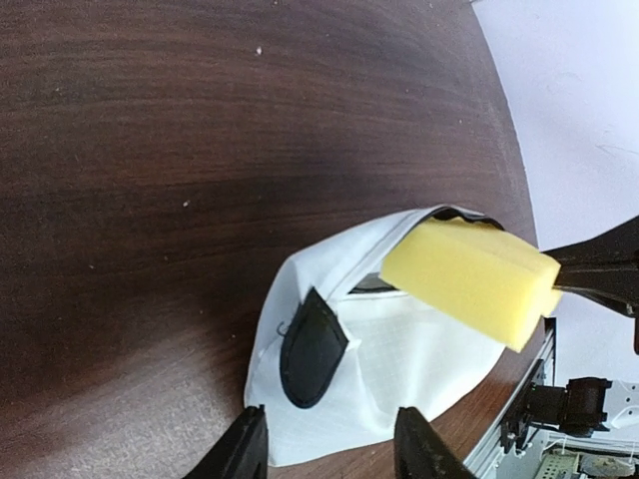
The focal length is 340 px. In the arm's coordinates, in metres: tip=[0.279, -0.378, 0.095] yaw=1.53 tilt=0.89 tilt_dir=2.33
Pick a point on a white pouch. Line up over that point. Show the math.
White pouch: pixel (331, 339)
Spot straight below the gripper: (255, 391)
Offset right in the picture ≈ 0.014 m
Offset up in the picture ≈ 0.025 m
Picture right, in the arm's axes = (cos(yaw), sin(yaw)) = (cos(1.53), sin(1.53)) = (0.041, 0.999)
Picture up, in the arm's axes = (-sin(yaw), cos(yaw)) = (-0.999, 0.041)
Move = offset right × picture right + offset up × picture up = 0.014 × (0.041, 0.999) + 0.025 × (-0.999, 0.041) = (-0.024, 0.015) m
New position = tip + move = (0.279, -0.378) + (-0.024, 0.015) = (0.255, -0.363) m
Distance to move = √((-0.024)² + 0.015²) = 0.028 m
Lined up before moving (within 0.02 m)? 0.028 ≥ 0.02, so no
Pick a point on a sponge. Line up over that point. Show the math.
Sponge: pixel (477, 273)
Spot straight below the gripper: (255, 391)
Offset right in the picture ≈ 0.054 m
Offset up in the picture ≈ 0.048 m
Picture right, in the arm's axes = (cos(yaw), sin(yaw)) = (cos(1.53), sin(1.53)) = (0.041, 0.999)
Picture up, in the arm's axes = (-sin(yaw), cos(yaw)) = (-0.999, 0.041)
Move = offset right × picture right + offset up × picture up = 0.054 × (0.041, 0.999) + 0.048 × (-0.999, 0.041) = (-0.046, 0.056) m
New position = tip + move = (0.279, -0.378) + (-0.046, 0.056) = (0.233, -0.322) m
Distance to move = √((-0.046)² + 0.056²) = 0.072 m
Lined up before moving (within 0.02 m)? 0.072 ≥ 0.02, so no
